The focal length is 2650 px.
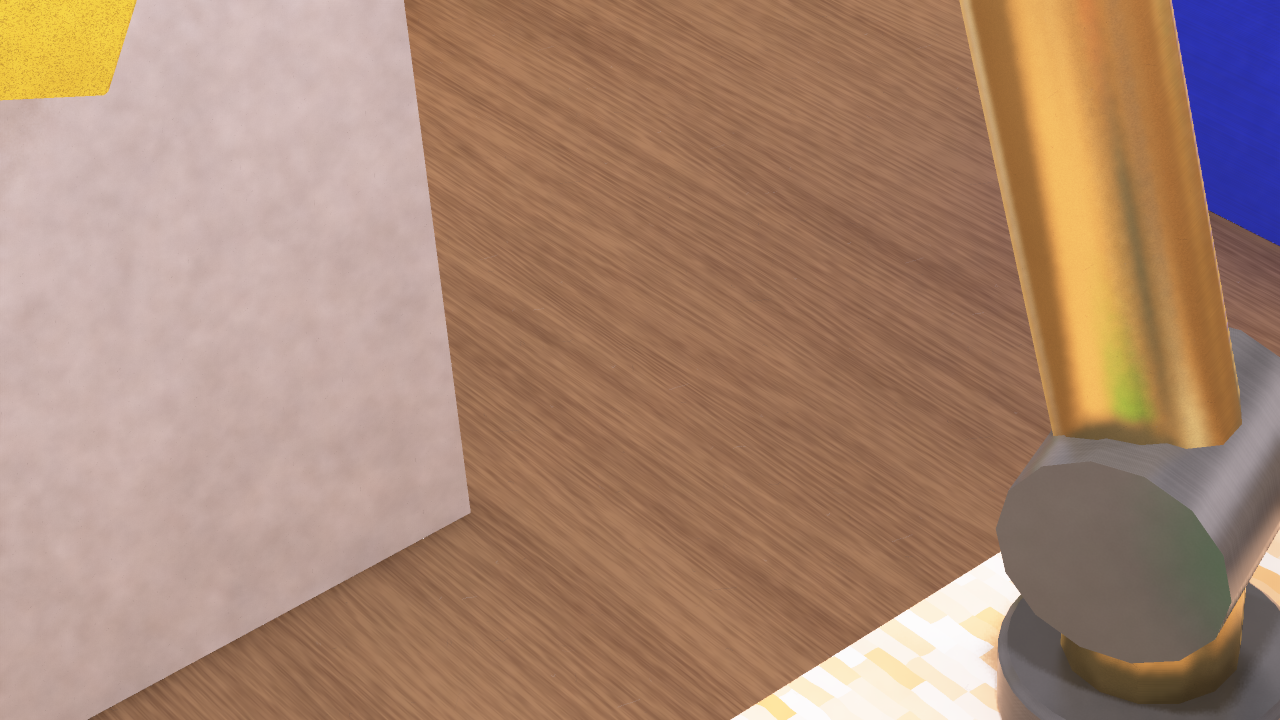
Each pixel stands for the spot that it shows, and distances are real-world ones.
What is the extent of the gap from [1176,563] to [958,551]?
1583mm

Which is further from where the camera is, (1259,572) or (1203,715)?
(1259,572)

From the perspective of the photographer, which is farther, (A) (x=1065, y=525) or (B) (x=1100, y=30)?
(A) (x=1065, y=525)

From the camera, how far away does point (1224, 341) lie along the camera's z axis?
40.95 inches

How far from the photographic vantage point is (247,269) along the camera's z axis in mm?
2380

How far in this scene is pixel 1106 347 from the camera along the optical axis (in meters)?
1.020

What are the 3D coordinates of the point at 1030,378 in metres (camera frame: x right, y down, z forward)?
(0.418, 0.020, 2.837)

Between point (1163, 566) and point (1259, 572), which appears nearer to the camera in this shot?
point (1163, 566)

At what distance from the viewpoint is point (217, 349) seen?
2.398 m

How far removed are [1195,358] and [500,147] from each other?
91.12 inches

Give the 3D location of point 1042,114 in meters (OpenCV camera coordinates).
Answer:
(0.148, -0.090, 0.975)

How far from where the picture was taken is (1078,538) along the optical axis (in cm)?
105.8

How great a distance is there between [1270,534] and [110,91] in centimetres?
136.5

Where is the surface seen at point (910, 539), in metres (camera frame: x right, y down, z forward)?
(0.269, 0.179, 2.634)

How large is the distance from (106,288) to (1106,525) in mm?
1406

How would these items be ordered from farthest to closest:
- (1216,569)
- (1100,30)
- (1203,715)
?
1. (1203,715)
2. (1216,569)
3. (1100,30)

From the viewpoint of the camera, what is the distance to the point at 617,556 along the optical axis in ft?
8.667

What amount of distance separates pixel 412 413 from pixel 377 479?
0.244 feet

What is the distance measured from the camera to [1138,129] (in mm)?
976

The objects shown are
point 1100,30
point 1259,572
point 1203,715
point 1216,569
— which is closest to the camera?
point 1100,30

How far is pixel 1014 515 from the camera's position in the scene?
1069 mm

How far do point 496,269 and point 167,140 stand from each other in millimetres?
848

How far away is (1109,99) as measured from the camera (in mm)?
968
